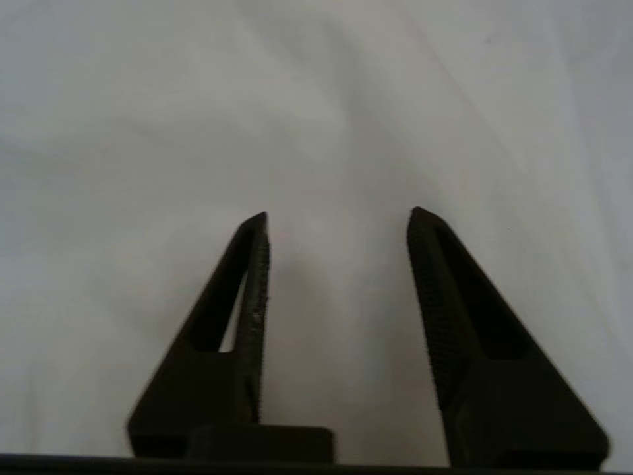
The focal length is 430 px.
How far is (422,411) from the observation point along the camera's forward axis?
148mm

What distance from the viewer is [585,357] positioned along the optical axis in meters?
0.159

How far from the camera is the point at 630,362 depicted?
0.157 meters

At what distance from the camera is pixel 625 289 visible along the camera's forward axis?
0.556ft

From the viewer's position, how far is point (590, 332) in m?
0.163

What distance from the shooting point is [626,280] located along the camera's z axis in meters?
0.171

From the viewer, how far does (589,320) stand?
16.5 cm

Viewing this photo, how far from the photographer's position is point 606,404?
0.152 metres
